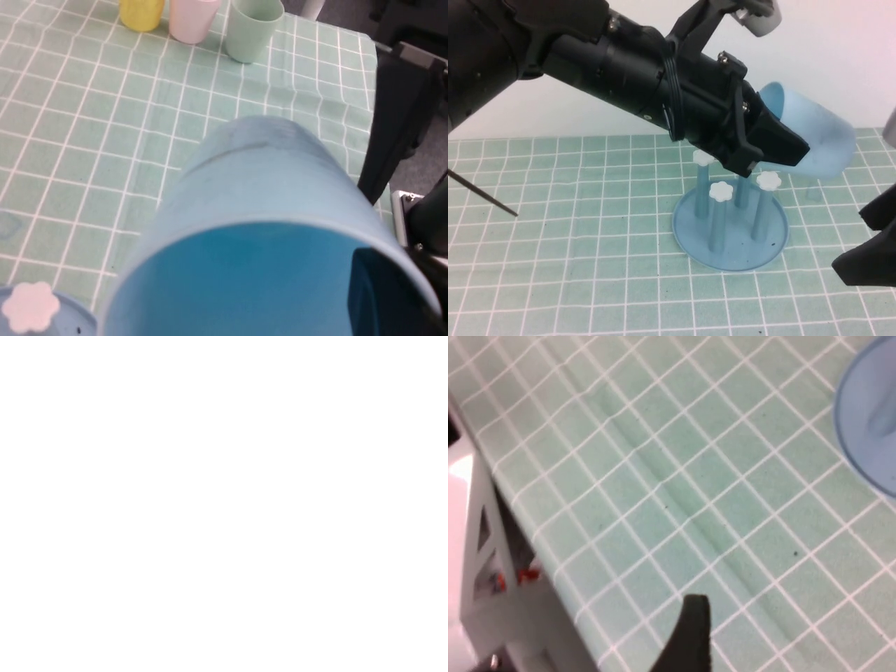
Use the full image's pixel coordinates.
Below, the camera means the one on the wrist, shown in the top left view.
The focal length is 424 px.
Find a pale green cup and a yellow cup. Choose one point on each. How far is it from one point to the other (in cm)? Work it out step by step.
Pale green cup: at (254, 29), depth ≈ 59.8 cm
Yellow cup: at (141, 13), depth ≈ 60.4 cm
Difference in the image plane ≈ 16.1 cm
Depth difference = 60.4 - 59.8 = 0.6 cm
Straight-line distance = √(difference in the image plane² + depth difference²) = √(16.1² + 0.6²) = 16.1 cm
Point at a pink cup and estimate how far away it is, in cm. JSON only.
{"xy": [191, 19], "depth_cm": 60.7}
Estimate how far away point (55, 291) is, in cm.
39.1
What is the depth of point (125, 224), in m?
0.454
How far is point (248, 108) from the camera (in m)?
0.600
